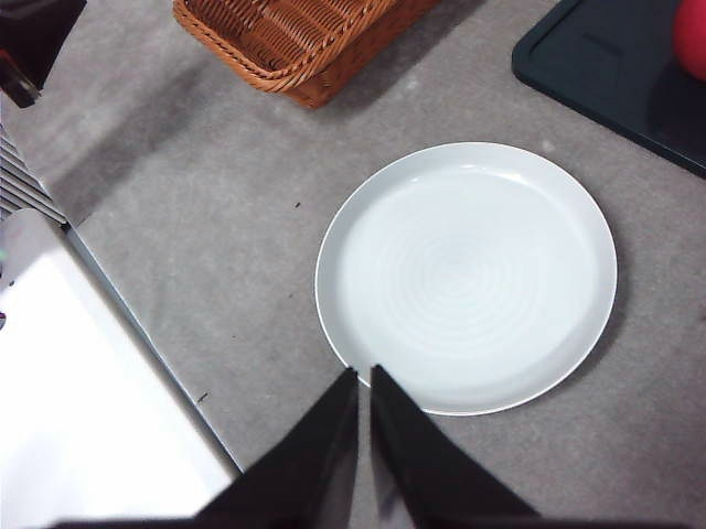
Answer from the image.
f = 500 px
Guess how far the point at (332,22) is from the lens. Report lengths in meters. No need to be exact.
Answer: approximately 0.46 m
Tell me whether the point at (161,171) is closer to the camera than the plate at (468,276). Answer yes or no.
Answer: no
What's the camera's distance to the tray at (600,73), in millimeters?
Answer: approximately 358 mm
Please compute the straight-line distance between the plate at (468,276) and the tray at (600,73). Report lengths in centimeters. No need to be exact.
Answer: approximately 18 cm
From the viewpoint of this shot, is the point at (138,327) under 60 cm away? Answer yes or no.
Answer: yes
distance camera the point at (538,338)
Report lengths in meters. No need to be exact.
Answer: approximately 0.29 m
